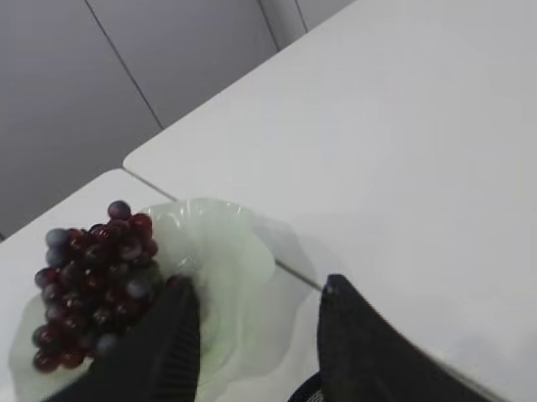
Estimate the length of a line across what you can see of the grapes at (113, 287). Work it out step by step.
Physical span ~ 9.2 cm
Opposite edges: (37, 287), (158, 287)
Span in pixels = 158 - 37 = 121 px
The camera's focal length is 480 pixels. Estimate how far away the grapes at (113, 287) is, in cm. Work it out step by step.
Distance = focal length * physical span / span in pixels = 480 * 9.2 / 121 = 36.5 cm
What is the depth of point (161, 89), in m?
1.07
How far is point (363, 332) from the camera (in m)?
0.09
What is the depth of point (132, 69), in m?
1.02
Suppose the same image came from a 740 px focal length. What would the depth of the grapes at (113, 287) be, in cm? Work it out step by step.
Distance = focal length * physical span / span in pixels = 740 * 9.2 / 121 = 56.3 cm
